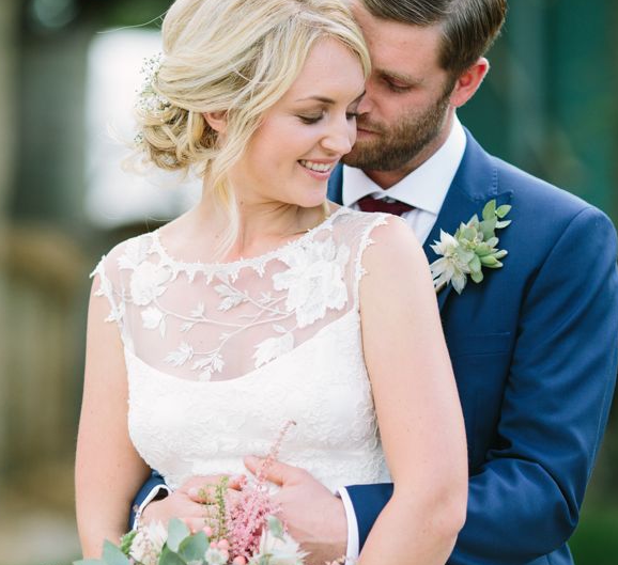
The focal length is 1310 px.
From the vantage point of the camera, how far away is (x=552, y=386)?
2.76 metres

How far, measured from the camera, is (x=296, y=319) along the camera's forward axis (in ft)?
8.89

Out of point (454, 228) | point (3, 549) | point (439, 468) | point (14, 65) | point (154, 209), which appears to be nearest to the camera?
point (439, 468)

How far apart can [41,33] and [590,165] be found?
4.53 m

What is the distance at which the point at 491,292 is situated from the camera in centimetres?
287

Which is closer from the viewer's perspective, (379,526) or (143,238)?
(379,526)

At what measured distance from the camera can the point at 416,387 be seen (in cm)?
252

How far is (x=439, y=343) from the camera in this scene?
2567mm

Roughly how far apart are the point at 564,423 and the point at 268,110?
90 centimetres

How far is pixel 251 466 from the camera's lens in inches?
104

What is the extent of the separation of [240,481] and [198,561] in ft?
1.04

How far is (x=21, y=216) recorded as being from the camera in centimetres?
1073

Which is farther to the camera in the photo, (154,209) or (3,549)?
(154,209)

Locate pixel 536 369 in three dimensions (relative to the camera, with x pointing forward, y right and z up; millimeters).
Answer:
(2797, 485, -185)

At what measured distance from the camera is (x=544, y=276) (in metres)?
2.84

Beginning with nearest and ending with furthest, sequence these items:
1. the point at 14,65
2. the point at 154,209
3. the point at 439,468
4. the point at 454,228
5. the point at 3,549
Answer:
1. the point at 439,468
2. the point at 454,228
3. the point at 3,549
4. the point at 14,65
5. the point at 154,209

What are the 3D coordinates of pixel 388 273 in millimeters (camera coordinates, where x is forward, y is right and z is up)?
(2617, 159, 17)

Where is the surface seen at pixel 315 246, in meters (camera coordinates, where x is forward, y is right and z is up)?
(2.78, 0.01, 0.08)

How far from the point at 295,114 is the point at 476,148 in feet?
2.03

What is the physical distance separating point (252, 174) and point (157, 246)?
12.9 inches

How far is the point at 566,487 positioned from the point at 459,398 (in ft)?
0.96

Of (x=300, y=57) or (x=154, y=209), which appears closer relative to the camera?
(x=300, y=57)

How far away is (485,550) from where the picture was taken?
2.67 metres
